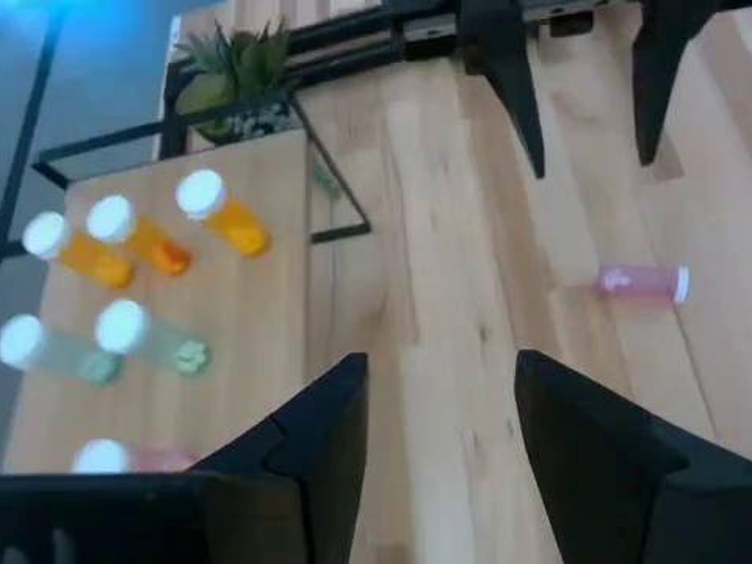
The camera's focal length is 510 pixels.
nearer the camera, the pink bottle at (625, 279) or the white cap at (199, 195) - The white cap
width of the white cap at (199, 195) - 2.6 cm
